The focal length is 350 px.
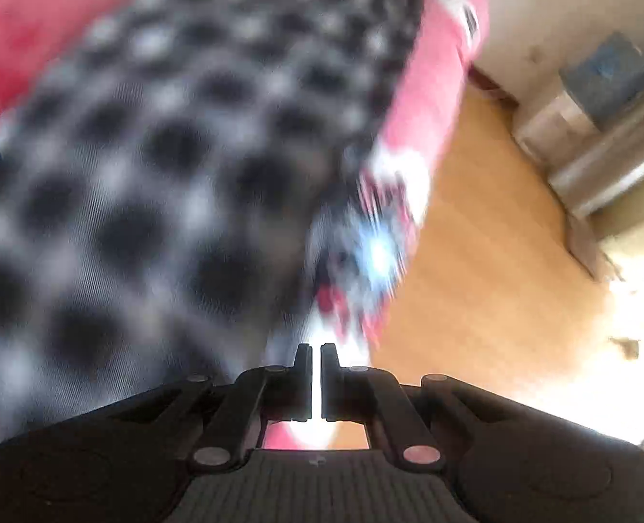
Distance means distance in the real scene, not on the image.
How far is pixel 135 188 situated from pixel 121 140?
3.9 centimetres

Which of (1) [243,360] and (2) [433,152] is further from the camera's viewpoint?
(2) [433,152]

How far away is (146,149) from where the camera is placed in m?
0.20

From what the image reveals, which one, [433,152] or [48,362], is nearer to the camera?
[48,362]

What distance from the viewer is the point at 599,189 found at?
3.684 feet

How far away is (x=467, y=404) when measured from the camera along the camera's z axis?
0.243 ft

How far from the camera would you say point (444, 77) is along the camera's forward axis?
0.36 metres

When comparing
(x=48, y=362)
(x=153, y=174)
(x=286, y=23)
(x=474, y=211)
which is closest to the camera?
(x=48, y=362)

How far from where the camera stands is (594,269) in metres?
1.24

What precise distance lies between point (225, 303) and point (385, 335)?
25.77 inches

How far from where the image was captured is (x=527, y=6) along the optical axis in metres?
1.04

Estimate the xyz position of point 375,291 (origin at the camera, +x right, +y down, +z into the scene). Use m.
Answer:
(0.035, 0.019, 0.233)

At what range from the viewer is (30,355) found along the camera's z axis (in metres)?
0.13

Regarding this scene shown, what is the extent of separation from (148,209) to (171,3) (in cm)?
22.0

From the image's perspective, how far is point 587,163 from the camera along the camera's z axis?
44.86 inches

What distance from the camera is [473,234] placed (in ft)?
3.32

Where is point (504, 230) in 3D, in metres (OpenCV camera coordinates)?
(0.600, -0.104, 1.078)

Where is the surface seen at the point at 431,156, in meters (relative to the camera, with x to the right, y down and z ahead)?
(0.098, -0.095, 0.306)

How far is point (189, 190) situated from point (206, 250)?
39mm

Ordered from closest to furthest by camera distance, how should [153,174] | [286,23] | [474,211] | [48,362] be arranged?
[48,362] < [153,174] < [286,23] < [474,211]

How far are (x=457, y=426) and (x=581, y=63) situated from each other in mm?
1657

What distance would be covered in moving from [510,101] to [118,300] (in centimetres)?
179.9

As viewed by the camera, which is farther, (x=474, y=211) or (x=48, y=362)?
(x=474, y=211)
